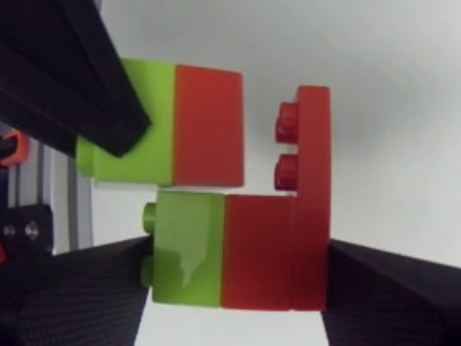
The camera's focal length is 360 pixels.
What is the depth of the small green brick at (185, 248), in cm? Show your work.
Actual span: about 2.2 cm
Edges: (153, 247), (221, 250)
Span in pixels = sqrt((221 - 153)^2 + (250 - 247)^2) = 68 px
Distance = focal length * actual span / span in pixels = 360 * 2.2 / 68 = 11.6 cm
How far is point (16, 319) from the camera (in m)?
0.044
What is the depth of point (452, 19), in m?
0.171
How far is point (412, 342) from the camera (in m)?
0.058
